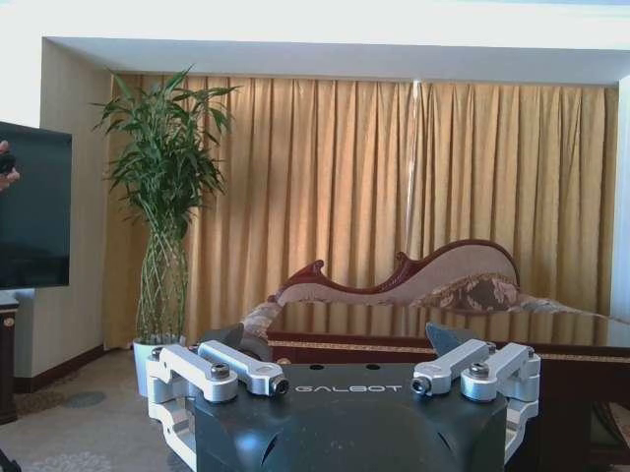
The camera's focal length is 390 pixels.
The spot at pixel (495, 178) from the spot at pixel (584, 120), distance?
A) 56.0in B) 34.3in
B) 34.3in
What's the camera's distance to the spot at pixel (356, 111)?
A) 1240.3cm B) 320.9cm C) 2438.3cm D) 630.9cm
B) 320.9cm
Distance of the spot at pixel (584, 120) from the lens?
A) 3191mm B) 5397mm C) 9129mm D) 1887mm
A) 3191mm
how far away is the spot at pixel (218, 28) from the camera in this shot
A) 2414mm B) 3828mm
A) 2414mm
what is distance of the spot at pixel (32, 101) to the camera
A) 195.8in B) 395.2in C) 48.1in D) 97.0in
D) 97.0in
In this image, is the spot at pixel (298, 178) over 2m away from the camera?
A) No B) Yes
B) Yes
